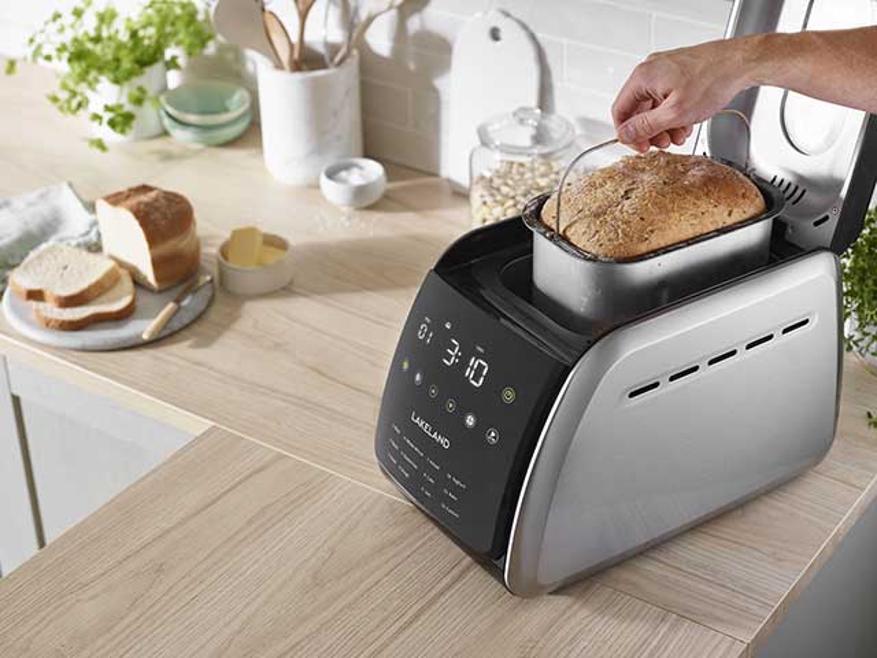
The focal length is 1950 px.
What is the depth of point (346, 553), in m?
1.578
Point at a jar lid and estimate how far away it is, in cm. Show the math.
Position in the image: (526, 132)
Edges: (478, 132), (574, 132)
Span in pixels = 574 - 478 = 96 px
Real span ≈ 9.6 cm
Depth = focal length · real span / span in pixels = 1950 · 9.6 / 96 = 195.0 cm
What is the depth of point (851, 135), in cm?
159.1
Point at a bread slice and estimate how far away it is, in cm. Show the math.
Position in the image: (63, 276)
Edges: (10, 277), (118, 273)
Span in pixels = √((118 - 10)² + (277 - 273)²) = 108 px
Real span ≈ 10.4 cm
Depth = focal length · real span / span in pixels = 1950 · 10.4 / 108 = 187.8 cm
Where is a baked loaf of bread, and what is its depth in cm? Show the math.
Position in the image: (651, 203)
Edges: (541, 220), (758, 189)
Span in pixels = √((758 - 541)² + (220 - 189)²) = 219 px
Real span ≈ 17.1 cm
Depth = focal length · real span / span in pixels = 1950 · 17.1 / 219 = 152.3 cm
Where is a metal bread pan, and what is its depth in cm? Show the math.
Position in the image: (646, 274)
Edges: (536, 288), (769, 241)
Span in pixels = √((769 - 536)² + (288 - 241)²) = 238 px
Real span ≈ 18.4 cm
Depth = focal length · real span / span in pixels = 1950 · 18.4 / 238 = 150.8 cm
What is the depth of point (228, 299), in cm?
190.0
